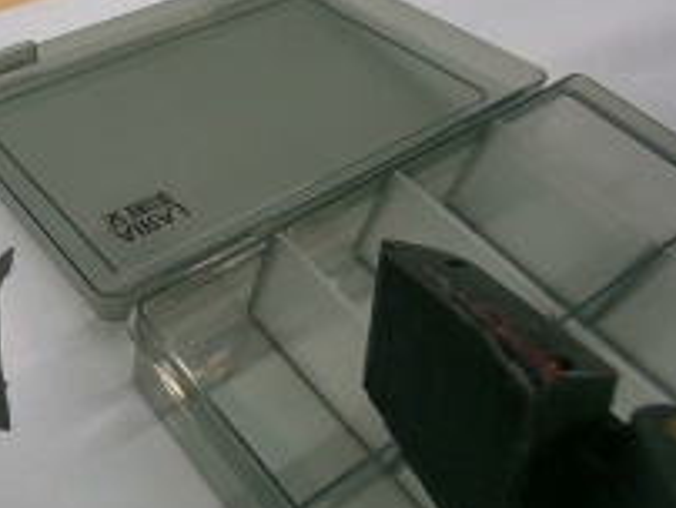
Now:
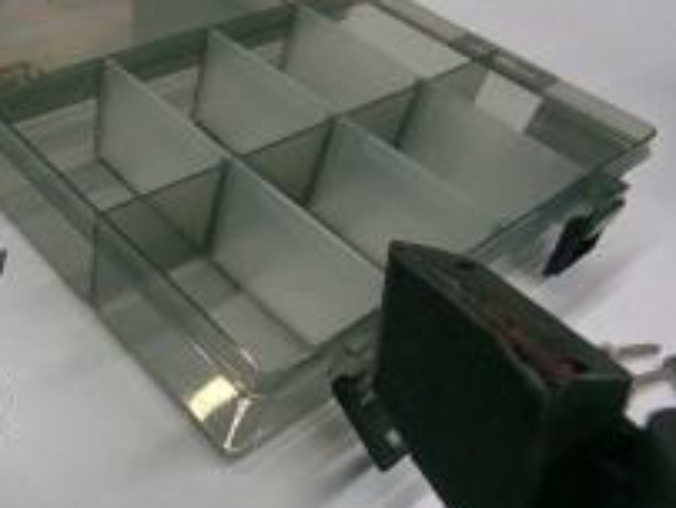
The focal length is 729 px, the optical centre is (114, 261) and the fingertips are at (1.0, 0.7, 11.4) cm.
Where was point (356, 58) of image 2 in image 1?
[564, 200]
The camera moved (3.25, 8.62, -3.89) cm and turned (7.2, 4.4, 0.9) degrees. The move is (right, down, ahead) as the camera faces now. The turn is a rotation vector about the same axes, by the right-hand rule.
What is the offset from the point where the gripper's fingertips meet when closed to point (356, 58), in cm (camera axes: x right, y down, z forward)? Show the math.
In image 1: (564, 200)
Lens distortion: small
Corrected for the turn = (564, 200) rotated by (-7.2, -4.4, -0.9) degrees = (489, 286)
Disparity in y = 286 - 58 = 228 px
Pixels from centre = 286 - 261 = 25 px
Depth = (focal length × move down - pixels from centre × move ahead) / disparity = (729 × 8.62 - 25 × (-3.89)) / 228 = (6283.98 - (-97.25)) / 228 = 6381.23 / 228 = 28.0 cm
Right of the camera = (x - centre x) × depth / focal length = (356 - 114) × 28.0 / 729 = 9.3 cm
Down from the camera = (y - centre y) × depth / focal length = (58 - 261) × 28.0 / 729 = -7.8 cm
Offset = (right, down, depth) - fingertips = (9.3, -7.8, 28.0) - (1.0, 0.7, 11.4) = (8.3, -8.5, 16.6) cm
Is that point where the fingertips would close? no
